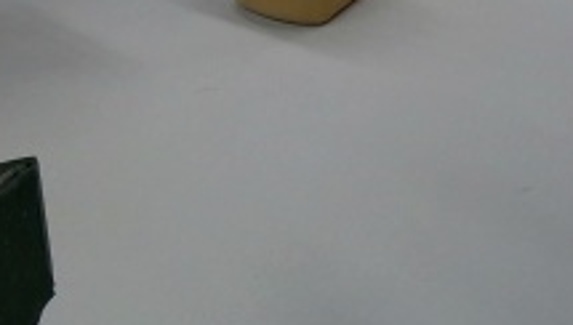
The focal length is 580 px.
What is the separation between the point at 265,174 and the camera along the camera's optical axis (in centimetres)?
23.1

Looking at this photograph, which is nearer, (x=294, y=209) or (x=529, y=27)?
(x=294, y=209)

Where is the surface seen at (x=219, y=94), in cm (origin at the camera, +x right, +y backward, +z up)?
(-3.2, -27.7, 3.3)

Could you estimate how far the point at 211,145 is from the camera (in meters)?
0.25

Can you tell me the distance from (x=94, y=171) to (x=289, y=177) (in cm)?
8.7

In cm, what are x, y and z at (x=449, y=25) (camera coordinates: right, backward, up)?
(8.1, -28.8, 6.9)

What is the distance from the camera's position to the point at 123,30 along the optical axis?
340 mm

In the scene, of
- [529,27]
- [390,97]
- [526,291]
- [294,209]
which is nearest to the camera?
[526,291]

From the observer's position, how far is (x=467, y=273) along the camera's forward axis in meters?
0.18

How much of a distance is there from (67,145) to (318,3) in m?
0.14

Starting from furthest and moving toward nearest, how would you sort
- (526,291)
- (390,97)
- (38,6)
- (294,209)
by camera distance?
(38,6)
(390,97)
(294,209)
(526,291)

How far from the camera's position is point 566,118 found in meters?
0.23

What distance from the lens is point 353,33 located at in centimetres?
29.7

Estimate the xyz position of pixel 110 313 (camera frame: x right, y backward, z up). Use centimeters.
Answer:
(-5.9, -19.5, -5.0)

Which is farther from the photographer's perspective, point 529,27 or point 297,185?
point 529,27

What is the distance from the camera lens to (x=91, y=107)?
0.937 ft

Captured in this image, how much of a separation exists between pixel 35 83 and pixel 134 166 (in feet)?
0.35

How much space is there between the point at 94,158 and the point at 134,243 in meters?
0.06

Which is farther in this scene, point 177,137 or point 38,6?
point 38,6

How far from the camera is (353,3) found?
12.55 inches

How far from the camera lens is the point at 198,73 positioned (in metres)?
0.29

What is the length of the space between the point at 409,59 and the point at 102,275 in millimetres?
165

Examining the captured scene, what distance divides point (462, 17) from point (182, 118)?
149 millimetres
